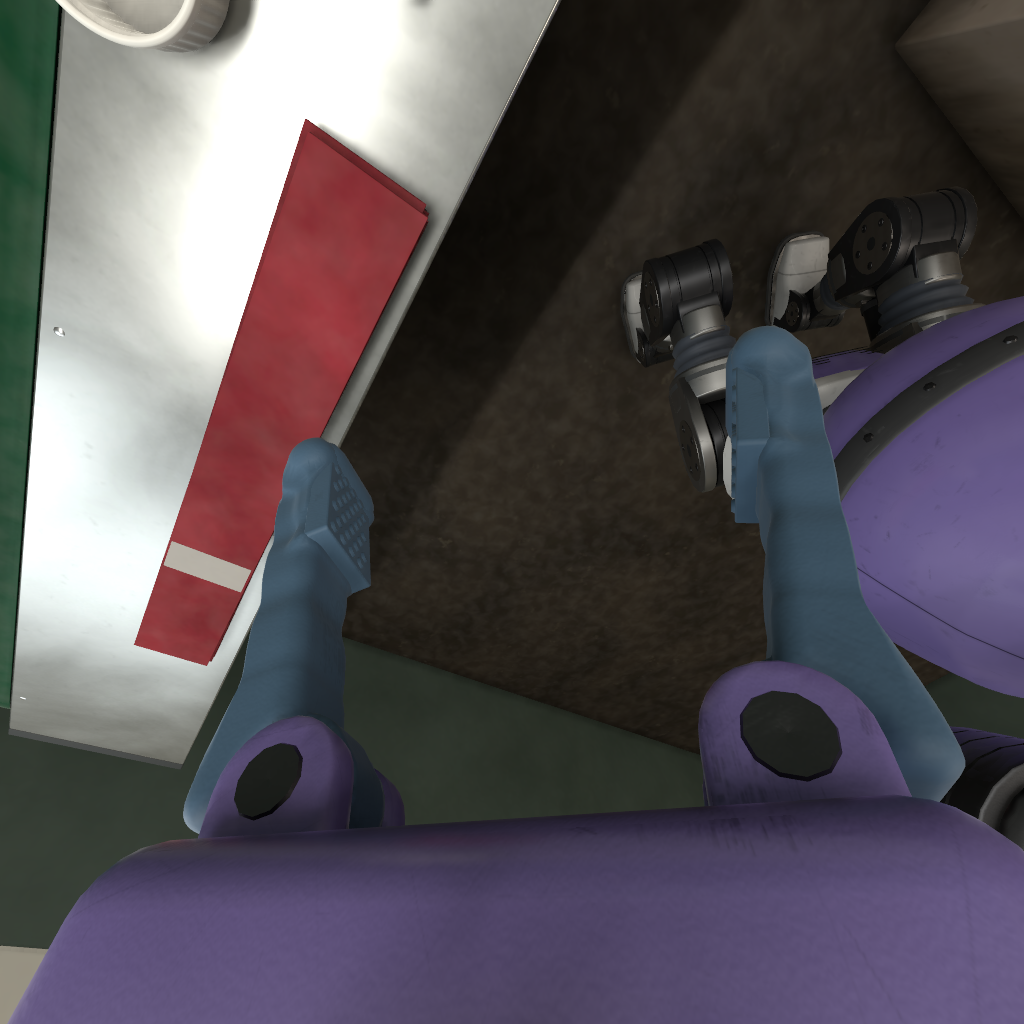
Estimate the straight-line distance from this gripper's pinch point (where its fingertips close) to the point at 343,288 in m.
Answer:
0.301

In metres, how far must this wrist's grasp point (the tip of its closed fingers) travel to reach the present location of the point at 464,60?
0.314

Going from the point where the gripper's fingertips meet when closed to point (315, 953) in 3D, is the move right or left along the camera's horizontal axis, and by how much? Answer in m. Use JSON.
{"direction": "left", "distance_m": 0.020}

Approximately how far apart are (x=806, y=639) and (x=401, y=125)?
0.394 meters

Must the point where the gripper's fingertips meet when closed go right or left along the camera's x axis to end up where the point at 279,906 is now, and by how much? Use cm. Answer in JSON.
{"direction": "left", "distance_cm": 2.4}

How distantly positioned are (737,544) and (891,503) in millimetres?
1282

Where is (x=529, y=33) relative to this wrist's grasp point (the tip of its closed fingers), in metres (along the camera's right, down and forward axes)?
(0.006, -0.271, 0.165)

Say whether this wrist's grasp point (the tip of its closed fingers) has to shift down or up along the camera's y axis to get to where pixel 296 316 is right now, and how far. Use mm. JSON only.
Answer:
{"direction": "up", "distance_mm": 128}

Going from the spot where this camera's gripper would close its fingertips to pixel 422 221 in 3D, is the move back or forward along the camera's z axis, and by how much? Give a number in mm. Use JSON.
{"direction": "forward", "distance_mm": 206}

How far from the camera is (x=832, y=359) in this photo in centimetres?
71.3

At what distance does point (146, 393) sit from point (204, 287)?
0.119 m

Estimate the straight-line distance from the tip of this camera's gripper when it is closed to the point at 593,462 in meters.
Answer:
1.277

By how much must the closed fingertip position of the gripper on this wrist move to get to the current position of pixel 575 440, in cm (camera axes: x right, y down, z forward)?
(17.0, -17.4, 120.5)

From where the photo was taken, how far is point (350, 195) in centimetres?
32.9

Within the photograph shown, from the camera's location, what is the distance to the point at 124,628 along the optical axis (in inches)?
23.97

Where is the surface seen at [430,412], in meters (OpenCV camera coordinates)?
(-0.212, -0.259, 1.271)

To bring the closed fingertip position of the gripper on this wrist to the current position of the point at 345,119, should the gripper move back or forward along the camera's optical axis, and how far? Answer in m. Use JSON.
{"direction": "forward", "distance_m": 0.186}

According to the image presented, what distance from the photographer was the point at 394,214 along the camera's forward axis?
33.6cm

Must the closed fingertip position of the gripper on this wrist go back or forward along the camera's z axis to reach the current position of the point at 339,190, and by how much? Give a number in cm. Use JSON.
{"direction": "forward", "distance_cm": 19.3}

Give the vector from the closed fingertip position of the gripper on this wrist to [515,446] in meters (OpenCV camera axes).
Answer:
(0.005, -0.158, 1.209)
